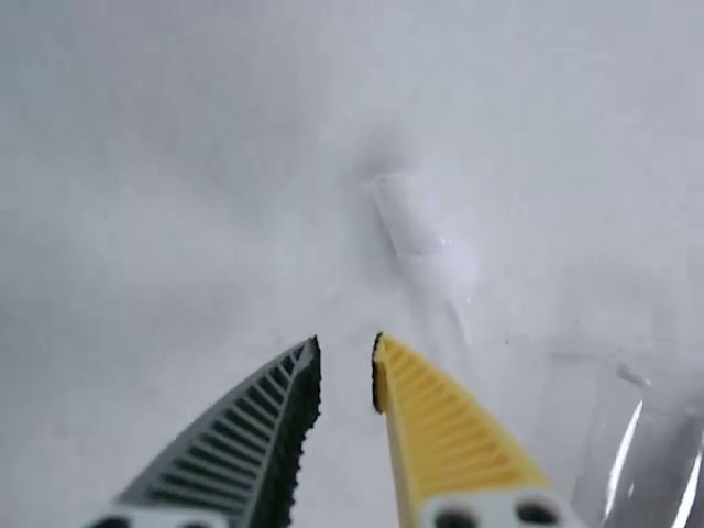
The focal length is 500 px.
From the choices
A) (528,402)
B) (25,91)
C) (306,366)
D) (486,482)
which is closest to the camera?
(486,482)

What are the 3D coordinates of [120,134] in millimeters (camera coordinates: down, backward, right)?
(-41, -155, -72)

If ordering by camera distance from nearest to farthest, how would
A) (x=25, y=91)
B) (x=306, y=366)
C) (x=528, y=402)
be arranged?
(x=306, y=366) < (x=25, y=91) < (x=528, y=402)

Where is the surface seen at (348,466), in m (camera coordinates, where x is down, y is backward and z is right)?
(0.075, -0.186, -0.002)

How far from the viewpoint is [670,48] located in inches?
6.69

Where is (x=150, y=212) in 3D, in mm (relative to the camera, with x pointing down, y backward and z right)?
(-17, -160, -65)

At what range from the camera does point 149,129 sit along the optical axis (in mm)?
156

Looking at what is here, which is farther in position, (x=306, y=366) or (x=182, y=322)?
(x=182, y=322)

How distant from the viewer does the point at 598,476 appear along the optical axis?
7.84 inches

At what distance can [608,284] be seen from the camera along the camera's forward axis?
0.599 feet

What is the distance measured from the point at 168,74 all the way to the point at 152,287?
2.67 inches

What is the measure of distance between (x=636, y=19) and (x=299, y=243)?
13.6 centimetres

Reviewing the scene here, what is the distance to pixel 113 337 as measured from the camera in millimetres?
167

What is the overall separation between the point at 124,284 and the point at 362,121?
95 mm

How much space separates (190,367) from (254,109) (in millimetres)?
89

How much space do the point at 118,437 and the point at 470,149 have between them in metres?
0.16

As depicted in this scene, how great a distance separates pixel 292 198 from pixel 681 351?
0.521 ft

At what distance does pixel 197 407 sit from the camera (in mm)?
175

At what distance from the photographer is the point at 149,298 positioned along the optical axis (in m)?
0.17

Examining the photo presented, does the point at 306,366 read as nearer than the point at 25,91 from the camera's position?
Yes

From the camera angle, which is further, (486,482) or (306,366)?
(306,366)

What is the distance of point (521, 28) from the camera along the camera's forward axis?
0.16 metres

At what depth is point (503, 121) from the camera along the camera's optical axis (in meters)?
0.17
